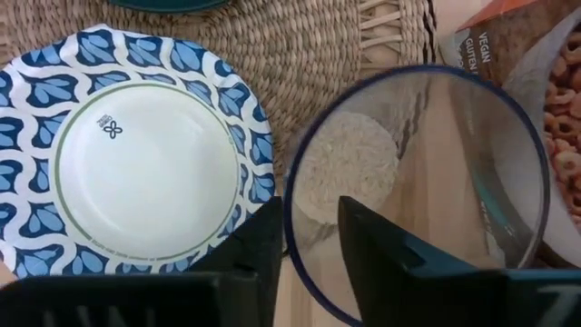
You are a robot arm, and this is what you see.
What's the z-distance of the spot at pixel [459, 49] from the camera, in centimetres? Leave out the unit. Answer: 21.7
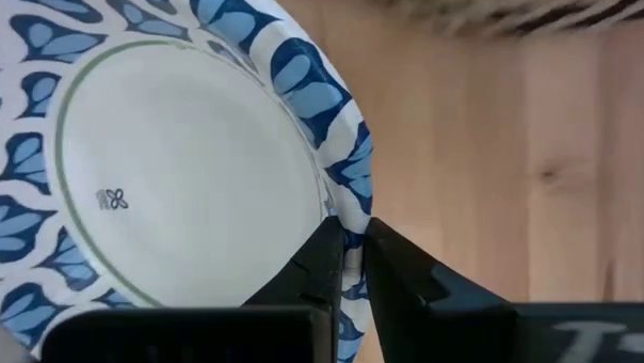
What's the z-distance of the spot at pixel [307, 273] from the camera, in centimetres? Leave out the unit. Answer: 6.9
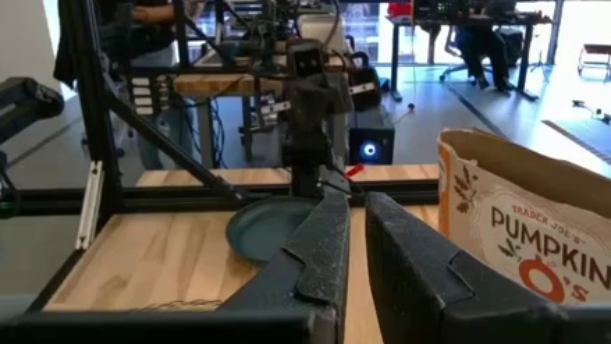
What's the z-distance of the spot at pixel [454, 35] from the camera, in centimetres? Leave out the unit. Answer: 383.3
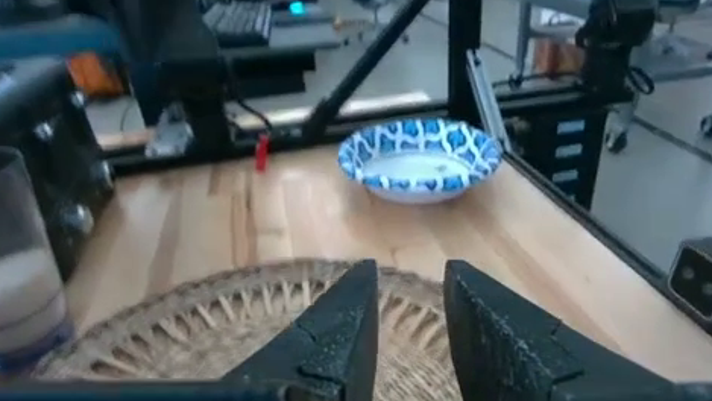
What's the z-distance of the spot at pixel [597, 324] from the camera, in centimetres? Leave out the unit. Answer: 35.2
